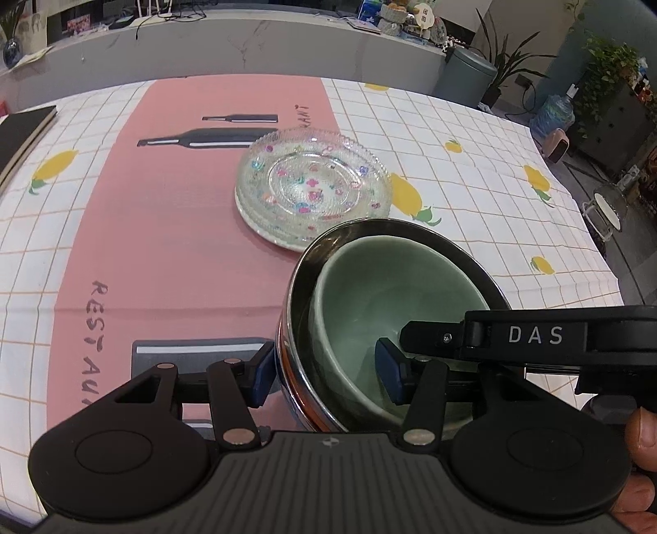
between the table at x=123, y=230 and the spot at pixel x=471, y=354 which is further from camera the table at x=123, y=230
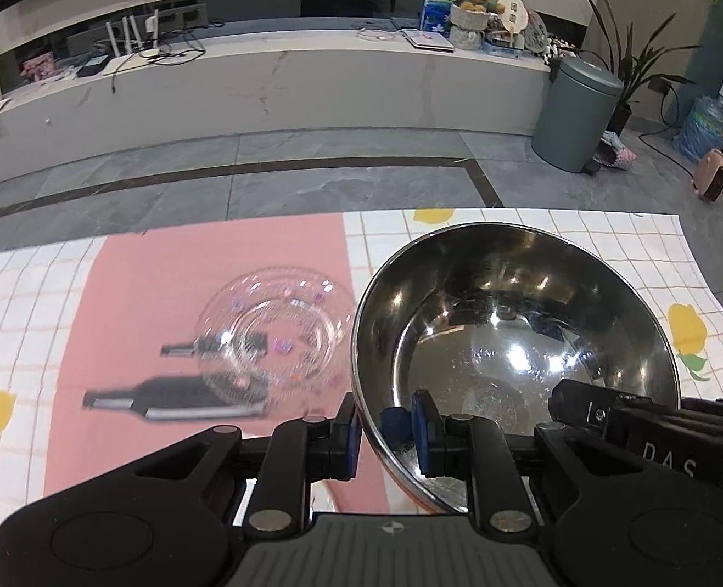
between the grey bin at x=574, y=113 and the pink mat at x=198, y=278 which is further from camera the grey bin
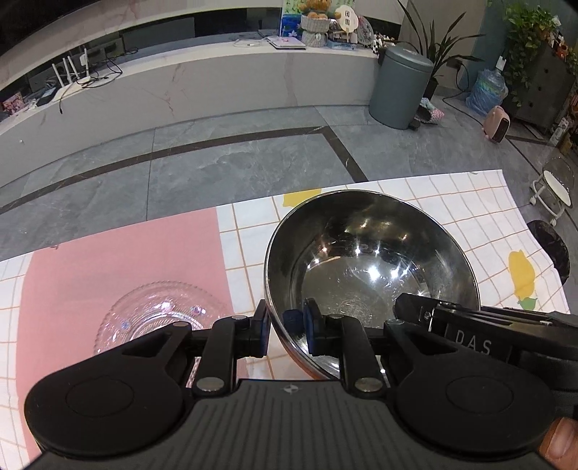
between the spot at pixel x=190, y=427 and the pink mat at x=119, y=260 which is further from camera the pink mat at x=119, y=260
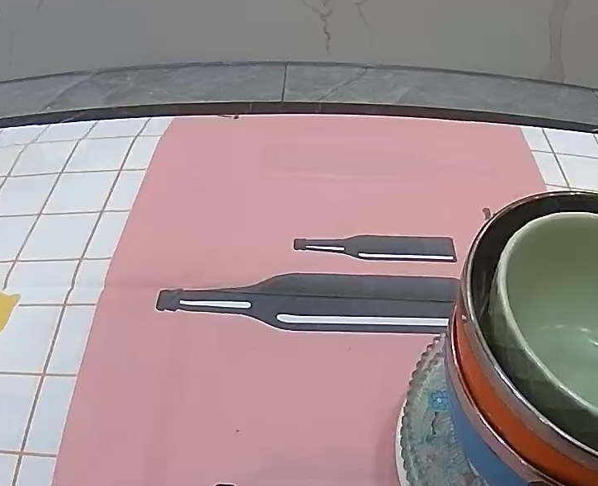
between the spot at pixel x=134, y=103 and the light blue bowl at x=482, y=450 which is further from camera the spot at pixel x=134, y=103
